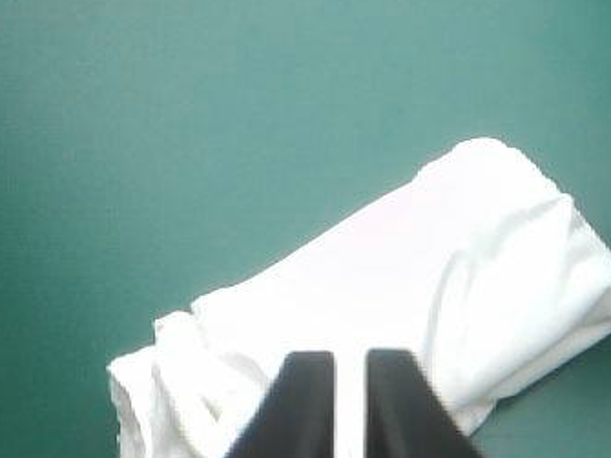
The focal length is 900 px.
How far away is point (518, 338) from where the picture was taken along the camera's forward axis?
48.7 centimetres

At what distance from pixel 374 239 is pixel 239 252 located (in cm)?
8.4

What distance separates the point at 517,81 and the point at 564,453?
0.247 m

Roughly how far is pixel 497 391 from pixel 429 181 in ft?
0.445

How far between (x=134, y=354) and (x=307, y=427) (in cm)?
41.5

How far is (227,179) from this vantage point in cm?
58.2

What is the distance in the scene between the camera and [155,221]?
1.878 ft

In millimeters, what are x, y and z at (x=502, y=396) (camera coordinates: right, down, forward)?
(106, 90, 486)

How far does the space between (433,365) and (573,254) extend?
10.0cm

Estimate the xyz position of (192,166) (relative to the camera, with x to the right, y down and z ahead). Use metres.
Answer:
(-0.074, -0.041, 0.590)

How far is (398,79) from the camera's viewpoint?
1.988 feet

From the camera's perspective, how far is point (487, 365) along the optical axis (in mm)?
483

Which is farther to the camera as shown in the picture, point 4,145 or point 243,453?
point 4,145

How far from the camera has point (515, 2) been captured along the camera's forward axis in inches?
24.73

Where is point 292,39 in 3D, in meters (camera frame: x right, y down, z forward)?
(-0.009, -0.135, 0.633)

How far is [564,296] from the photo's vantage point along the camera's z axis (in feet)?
1.615

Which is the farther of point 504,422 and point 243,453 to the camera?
point 504,422

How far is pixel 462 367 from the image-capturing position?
1.592ft

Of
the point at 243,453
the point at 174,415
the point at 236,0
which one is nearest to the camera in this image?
the point at 243,453

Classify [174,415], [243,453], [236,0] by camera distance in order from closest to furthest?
1. [243,453]
2. [174,415]
3. [236,0]

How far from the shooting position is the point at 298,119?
23.60 inches

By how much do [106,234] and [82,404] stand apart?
0.108m

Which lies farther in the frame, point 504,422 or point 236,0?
point 236,0
